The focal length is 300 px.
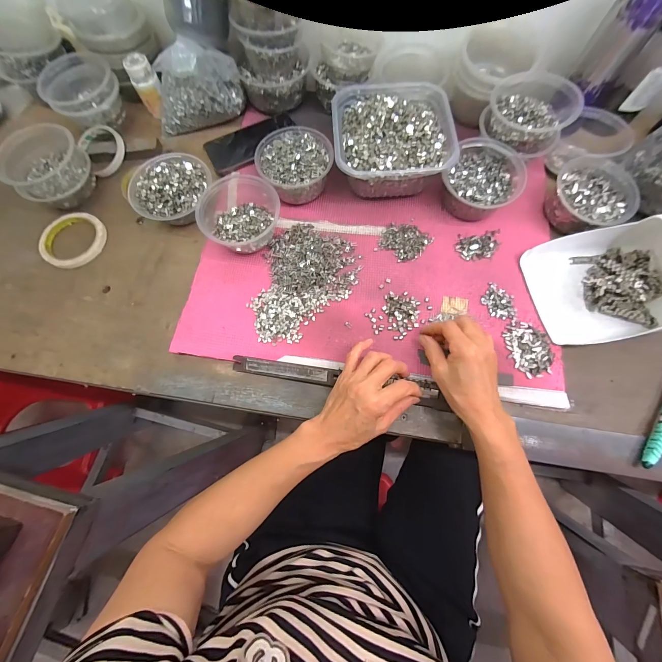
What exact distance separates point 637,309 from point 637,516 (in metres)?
0.62

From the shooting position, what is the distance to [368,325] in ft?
1.38

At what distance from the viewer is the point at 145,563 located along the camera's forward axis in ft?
0.96

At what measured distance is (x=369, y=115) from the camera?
17.38 inches

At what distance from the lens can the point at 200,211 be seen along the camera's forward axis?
0.42 m

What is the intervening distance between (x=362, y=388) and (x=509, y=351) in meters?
0.22

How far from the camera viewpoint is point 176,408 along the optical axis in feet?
3.29

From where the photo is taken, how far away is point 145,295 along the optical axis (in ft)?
1.48

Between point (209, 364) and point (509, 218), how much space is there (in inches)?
19.79

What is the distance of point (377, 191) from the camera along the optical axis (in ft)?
1.51

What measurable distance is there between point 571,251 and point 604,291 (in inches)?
2.78

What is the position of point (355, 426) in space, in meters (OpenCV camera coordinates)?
(0.027, 0.106, 0.333)

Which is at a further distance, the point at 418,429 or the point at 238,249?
the point at 238,249

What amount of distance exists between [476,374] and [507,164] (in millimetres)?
339

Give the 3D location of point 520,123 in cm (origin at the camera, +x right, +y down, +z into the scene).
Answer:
(27.0, -29.5, 42.7)

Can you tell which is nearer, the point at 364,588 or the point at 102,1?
the point at 364,588

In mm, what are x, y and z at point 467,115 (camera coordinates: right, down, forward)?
(235, -373, 519)

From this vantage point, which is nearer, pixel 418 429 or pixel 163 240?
pixel 418 429

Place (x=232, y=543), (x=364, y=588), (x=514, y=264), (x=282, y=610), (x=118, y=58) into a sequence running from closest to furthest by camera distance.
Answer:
(x=282, y=610)
(x=232, y=543)
(x=364, y=588)
(x=514, y=264)
(x=118, y=58)

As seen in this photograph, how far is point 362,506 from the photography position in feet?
1.87

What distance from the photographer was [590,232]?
0.42 metres

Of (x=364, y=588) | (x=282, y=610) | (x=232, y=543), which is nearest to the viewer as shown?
(x=282, y=610)

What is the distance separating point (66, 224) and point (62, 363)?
0.764 feet
